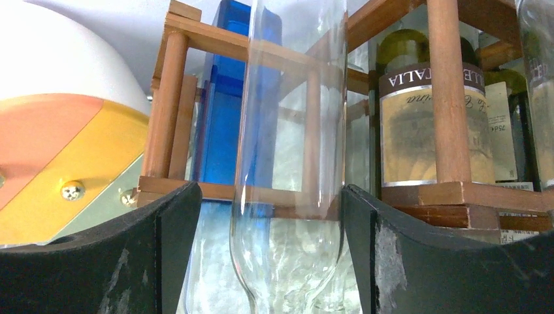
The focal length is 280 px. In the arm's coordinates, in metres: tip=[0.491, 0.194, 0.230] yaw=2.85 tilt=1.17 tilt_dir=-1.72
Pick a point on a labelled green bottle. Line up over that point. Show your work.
Labelled green bottle: at (418, 118)
Spot straight below the gripper: (271, 191)
Gap right in the picture ≈ 0.079 m
Gap up in the picture ≈ 0.043 m
Picture right, in the arm's axes = (cos(yaw), sin(yaw)) = (cos(2.85), sin(2.85)) = (-0.958, 0.287)
Picture up, in the arm's axes = (-sin(yaw), cos(yaw)) = (-0.287, -0.958)
Move = gap right × picture right + gap up × picture up = 0.079 × (-0.958, 0.287) + 0.043 × (-0.287, -0.958) = (-0.088, -0.019) m
New position = tip + move = (0.491, 0.194) + (-0.088, -0.019) = (0.403, 0.175) m
Length of the move = √((-0.088)² + (-0.019)²) = 0.090 m
Lined up to begin with (within 0.02 m)? 0.090 ≥ 0.02, so no
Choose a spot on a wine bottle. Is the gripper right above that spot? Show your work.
Wine bottle: at (291, 131)
Spot straight below the gripper: (271, 191)
Gap right in the picture ≈ 0.014 m
Gap up in the picture ≈ 0.029 m
Picture right, in the arm's axes = (cos(yaw), sin(yaw)) = (cos(2.85), sin(2.85)) = (-0.958, 0.287)
Picture up, in the arm's axes = (-sin(yaw), cos(yaw)) = (-0.287, -0.958)
Move = gap right × picture right + gap up × picture up = 0.014 × (-0.958, 0.287) + 0.029 × (-0.287, -0.958) = (-0.022, -0.024) m
New position = tip + move = (0.491, 0.194) + (-0.022, -0.024) = (0.469, 0.170) m
Length of the move = √((-0.022)² + (-0.024)²) = 0.033 m
Lined up (within 0.02 m)? 0.033 ≥ 0.02, so no
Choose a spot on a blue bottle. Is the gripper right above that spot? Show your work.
Blue bottle: at (225, 118)
Spot straight below the gripper: (271, 191)
Gap right in the picture ≈ -0.069 m
Gap up in the picture ≈ 0.078 m
Picture right, in the arm's axes = (cos(yaw), sin(yaw)) = (cos(2.85), sin(2.85)) = (-0.958, 0.287)
Picture up, in the arm's axes = (-sin(yaw), cos(yaw)) = (-0.287, -0.958)
Move = gap right × picture right + gap up × picture up = -0.069 × (-0.958, 0.287) + 0.078 × (-0.287, -0.958) = (0.044, -0.095) m
New position = tip + move = (0.491, 0.194) + (0.044, -0.095) = (0.535, 0.099) m
Length of the move = √(0.044² + (-0.095)²) = 0.105 m
Lined up (within 0.02 m)? 0.105 ≥ 0.02, so no
